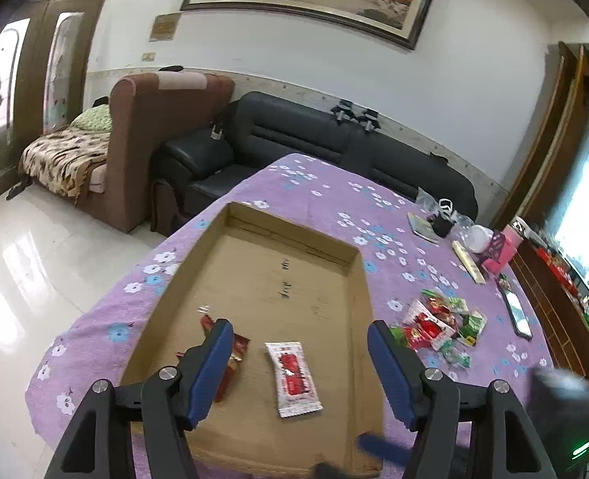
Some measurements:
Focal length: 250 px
A string stretched from point (277, 91) to the cardboard tray located at (357, 344) would measure 179.6 cm.
A string stretched from point (376, 51) to point (509, 290) would measure 163.5 cm.
A string stretched from point (170, 319) to point (481, 167) would measure 209.0 cm.
A string stretched from point (402, 398) to point (308, 313) would measure 20.8 cm.
The nearer to the camera, of the cardboard tray located at (357, 344) and point (402, 398), is point (402, 398).
